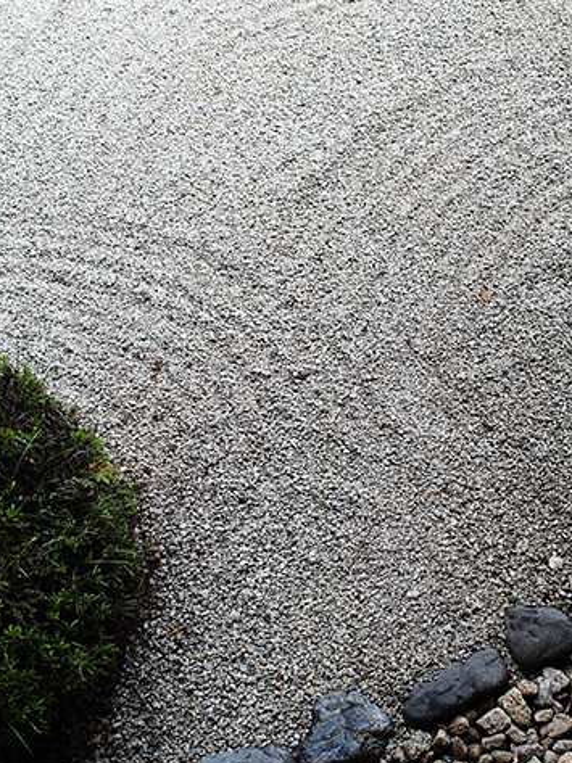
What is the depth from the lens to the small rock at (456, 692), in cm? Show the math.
Edges: (404, 718), (505, 663)
Real size parallel to the image plane ≈ 23.4 cm
Size in the image = √((505 - 404)² + (718 - 663)²) = 115 px
Focal length ≈ 1110 px
Distance = focal length × real size / size in the image = 1110 × 23.4 / 115 = 225.9 cm
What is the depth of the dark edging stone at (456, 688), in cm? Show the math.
Edges: (404, 718), (505, 663)
Real size parallel to the image plane ≈ 23.4 cm
Size in the image = √((505 - 404)² + (718 - 663)²) = 115 px
Distance = focal length × real size / size in the image = 1110 × 23.4 / 115 = 225.9 cm
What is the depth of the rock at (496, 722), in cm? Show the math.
Edges: (481, 728), (504, 710)
Real size parallel to the image plane ≈ 5.5 cm
Size in the image = √((504 - 481)² + (728 - 710)²) = 29 px
Distance = focal length × real size / size in the image = 1110 × 5.5 / 29 = 210.5 cm
